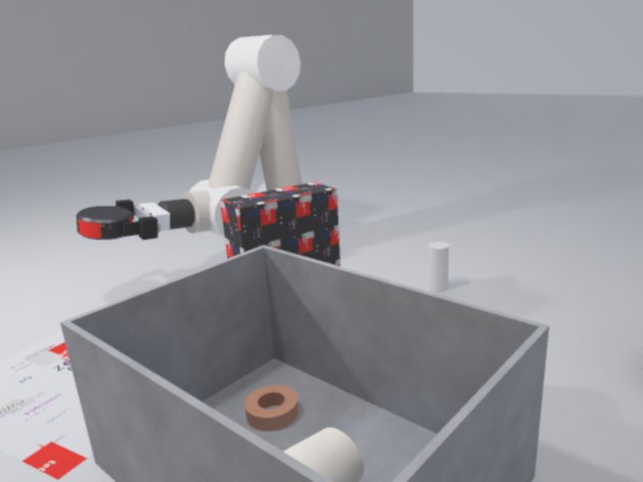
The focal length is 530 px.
Input: How much distance separates the camera from the cylinder at pixel (438, 266) in inches? Roughly is fine.
Output: 36 inches
Input: From where the camera sits, does the can at pixel (102, 222) lie nearer than the point at (416, 433)?
Output: nope
Input: If I'm looking through this camera, how far away is the point at (386, 343) in inches? Roughly is fine.
Output: 23 inches
Input: please estimate depth for the point at (155, 197)
Answer in inches. Roughly is fine.
Output: 67 inches
Input: Estimate depth: the point at (331, 391). Answer in inches. Roughly is fine.
Output: 26 inches
